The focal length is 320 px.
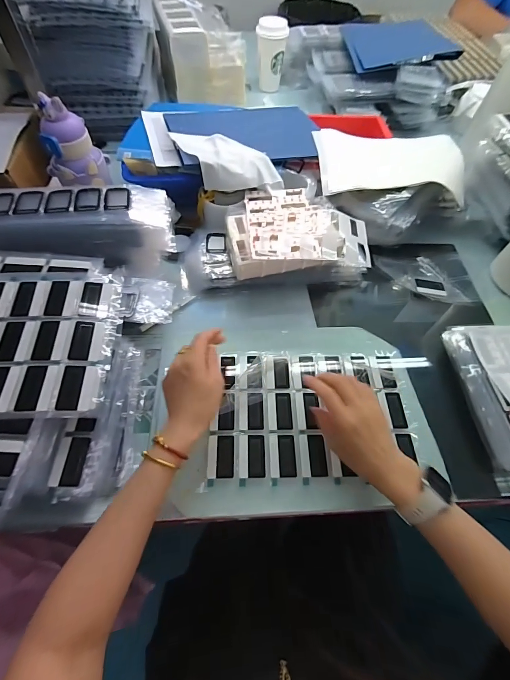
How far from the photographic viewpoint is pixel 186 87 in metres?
0.796

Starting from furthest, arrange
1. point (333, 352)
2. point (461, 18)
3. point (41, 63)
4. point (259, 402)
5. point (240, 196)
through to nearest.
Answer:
1. point (461, 18)
2. point (41, 63)
3. point (240, 196)
4. point (333, 352)
5. point (259, 402)

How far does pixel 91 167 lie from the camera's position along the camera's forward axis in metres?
0.552

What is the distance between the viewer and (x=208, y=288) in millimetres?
551

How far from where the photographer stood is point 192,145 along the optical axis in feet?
1.899

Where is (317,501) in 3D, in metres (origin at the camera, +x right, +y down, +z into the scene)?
(0.079, 0.204, 0.401)

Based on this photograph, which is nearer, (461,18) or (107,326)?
(107,326)

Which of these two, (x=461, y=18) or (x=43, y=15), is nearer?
(x=43, y=15)

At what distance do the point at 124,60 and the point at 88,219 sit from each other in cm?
50.3

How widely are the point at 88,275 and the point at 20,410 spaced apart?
191 mm

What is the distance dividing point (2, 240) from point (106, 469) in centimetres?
37.3

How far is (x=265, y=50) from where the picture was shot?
910 mm

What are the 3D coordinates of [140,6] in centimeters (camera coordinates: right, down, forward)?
(-23.9, -69.9, 66.3)

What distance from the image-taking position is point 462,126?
82.5 centimetres

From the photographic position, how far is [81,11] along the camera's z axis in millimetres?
621

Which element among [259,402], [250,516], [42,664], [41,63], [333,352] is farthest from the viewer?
[41,63]

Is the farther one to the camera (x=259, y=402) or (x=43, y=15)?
(x=43, y=15)

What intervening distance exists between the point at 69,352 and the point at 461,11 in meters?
1.888

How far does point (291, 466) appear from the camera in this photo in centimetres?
41.6

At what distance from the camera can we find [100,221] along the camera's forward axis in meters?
0.466

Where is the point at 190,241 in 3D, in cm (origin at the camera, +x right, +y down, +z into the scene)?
(-12.0, -18.3, 59.1)

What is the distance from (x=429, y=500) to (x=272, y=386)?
23.2cm

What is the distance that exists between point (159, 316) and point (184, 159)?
284 millimetres
